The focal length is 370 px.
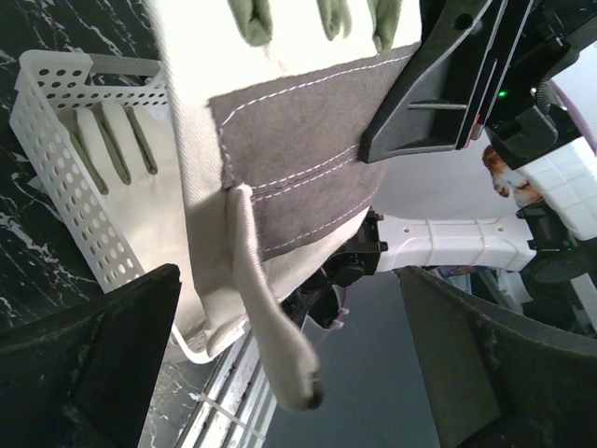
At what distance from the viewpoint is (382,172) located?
0.627 feet

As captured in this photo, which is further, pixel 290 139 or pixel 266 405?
pixel 266 405

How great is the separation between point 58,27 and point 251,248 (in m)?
0.472

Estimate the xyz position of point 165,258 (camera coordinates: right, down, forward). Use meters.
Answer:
(-0.133, 0.033, 0.387)

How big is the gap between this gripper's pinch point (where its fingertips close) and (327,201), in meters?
0.038

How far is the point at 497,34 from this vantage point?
192 mm

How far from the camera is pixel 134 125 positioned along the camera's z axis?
403mm

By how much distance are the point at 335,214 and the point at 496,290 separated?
52.19 inches

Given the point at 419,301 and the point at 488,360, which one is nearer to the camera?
the point at 488,360

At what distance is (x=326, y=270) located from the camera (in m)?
0.497

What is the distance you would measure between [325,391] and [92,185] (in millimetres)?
401

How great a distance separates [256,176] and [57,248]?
0.289m

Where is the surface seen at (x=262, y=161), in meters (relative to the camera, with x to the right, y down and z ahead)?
(-0.010, -0.022, 0.124)

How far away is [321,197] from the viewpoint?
159mm

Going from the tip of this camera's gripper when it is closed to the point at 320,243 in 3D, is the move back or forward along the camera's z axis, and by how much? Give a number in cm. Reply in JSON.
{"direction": "forward", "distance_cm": 3.1}

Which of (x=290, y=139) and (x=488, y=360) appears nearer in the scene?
(x=488, y=360)

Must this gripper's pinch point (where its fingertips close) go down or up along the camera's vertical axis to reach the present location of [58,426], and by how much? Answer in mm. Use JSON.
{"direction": "down", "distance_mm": 23}

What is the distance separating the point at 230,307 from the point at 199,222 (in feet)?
0.211

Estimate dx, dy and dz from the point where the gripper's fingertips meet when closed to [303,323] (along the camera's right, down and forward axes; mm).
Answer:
(19, 122, 387)

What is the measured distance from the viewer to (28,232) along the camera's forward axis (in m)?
0.317

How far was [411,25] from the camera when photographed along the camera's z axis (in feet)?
0.529

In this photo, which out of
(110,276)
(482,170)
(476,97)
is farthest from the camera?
(482,170)

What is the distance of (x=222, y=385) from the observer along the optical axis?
40.3 centimetres

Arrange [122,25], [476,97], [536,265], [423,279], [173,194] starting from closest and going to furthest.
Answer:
[423,279] → [476,97] → [173,194] → [536,265] → [122,25]

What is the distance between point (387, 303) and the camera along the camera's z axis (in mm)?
749

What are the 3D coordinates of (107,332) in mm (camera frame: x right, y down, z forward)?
(-47, 27, 93)
